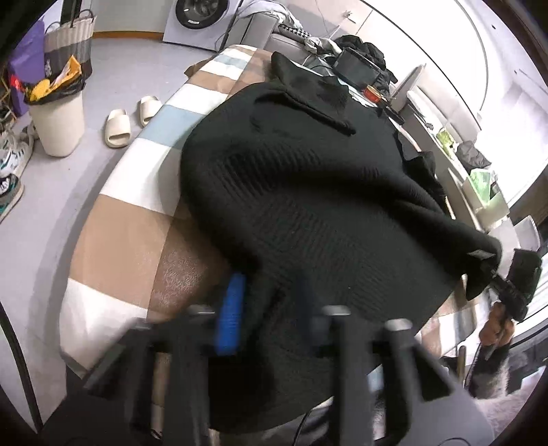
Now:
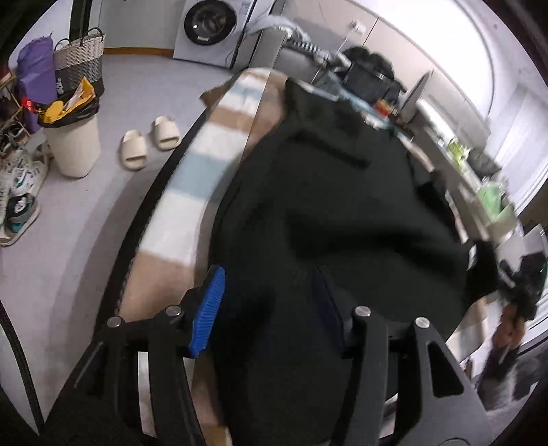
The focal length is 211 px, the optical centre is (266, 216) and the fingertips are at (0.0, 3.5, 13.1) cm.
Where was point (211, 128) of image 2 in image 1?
[190, 89]
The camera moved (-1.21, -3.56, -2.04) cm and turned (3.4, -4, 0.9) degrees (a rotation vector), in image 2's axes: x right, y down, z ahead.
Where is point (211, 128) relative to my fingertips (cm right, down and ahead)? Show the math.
Match in image 1: (190, 89)
Lens distortion: too large to triangulate
Depth ≈ 28.6 cm
Right of the camera ≈ -8.2 cm
Down from the camera ≈ -13.1 cm
Offset = (right, down, depth) - fingertips = (-8.2, -13.1, 28.6) - (0.0, 3.5, 13.1) = (-8.2, -16.6, 15.5) cm
Between the fingers? no
